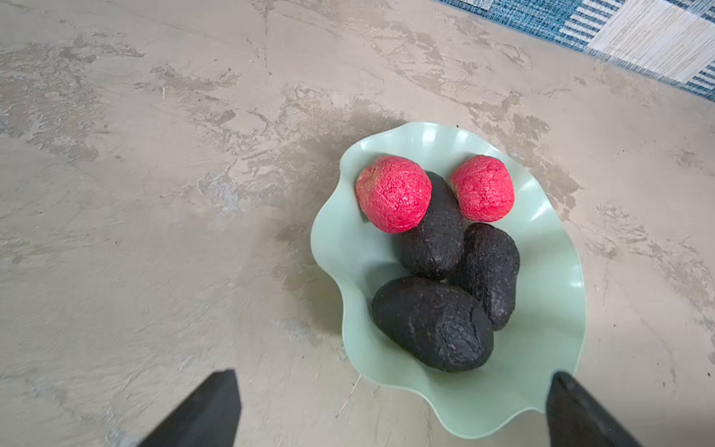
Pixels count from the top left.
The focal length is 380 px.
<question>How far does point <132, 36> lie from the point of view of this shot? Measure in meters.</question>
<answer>The depth is 0.359 m.</answer>
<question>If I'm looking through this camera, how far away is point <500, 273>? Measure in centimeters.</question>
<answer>Approximately 31.1 cm.</answer>
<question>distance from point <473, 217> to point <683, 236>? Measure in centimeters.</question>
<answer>37.2 cm or so.</answer>
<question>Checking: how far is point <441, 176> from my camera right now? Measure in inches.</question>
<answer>Close to 13.7 in.</answer>
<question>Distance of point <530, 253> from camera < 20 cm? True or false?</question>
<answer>False.</answer>
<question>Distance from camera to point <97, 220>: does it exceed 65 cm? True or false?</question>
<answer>False.</answer>
